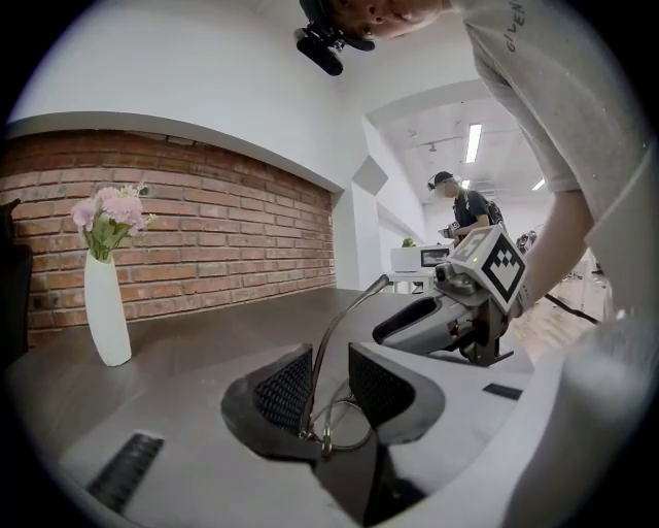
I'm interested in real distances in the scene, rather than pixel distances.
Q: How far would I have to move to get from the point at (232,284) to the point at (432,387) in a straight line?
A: My estimate is 28.3 in.
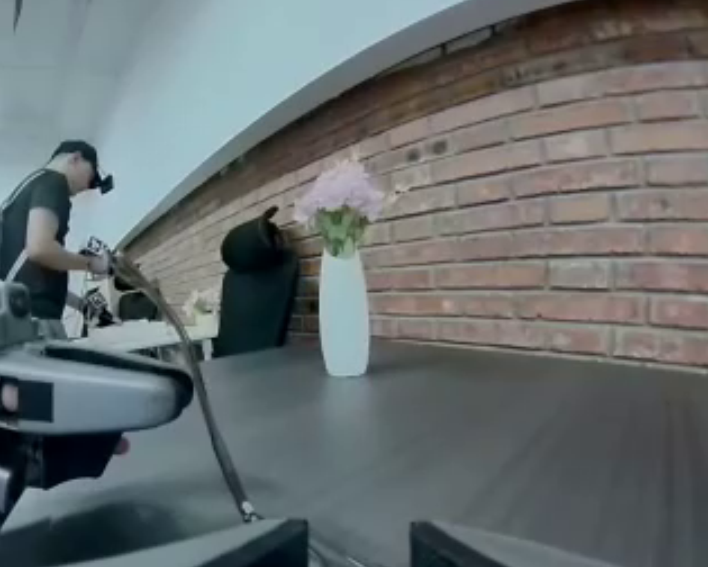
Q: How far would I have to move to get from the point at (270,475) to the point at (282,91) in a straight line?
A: My estimate is 40.5 in.
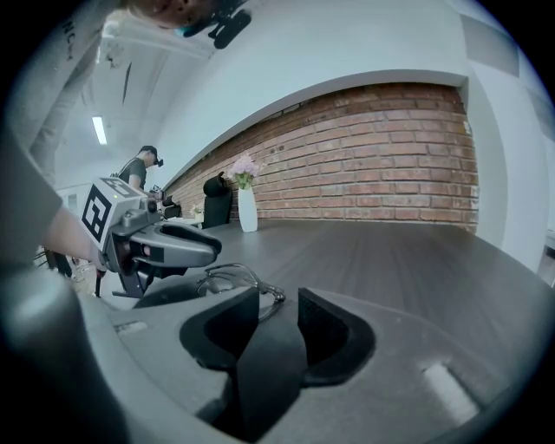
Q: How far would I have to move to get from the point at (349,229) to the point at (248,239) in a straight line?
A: My estimate is 14.8 in.
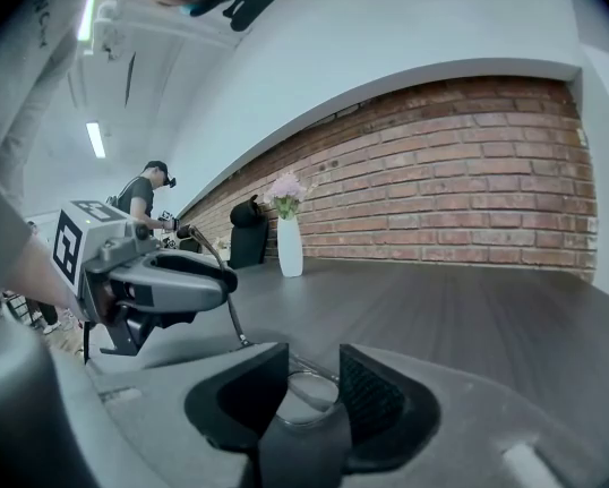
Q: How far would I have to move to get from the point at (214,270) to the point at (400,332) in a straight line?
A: My estimate is 9.2 in.
